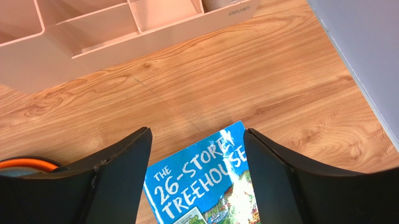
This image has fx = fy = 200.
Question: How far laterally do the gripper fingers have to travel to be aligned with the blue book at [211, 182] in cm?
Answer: Right by 1.5 cm.

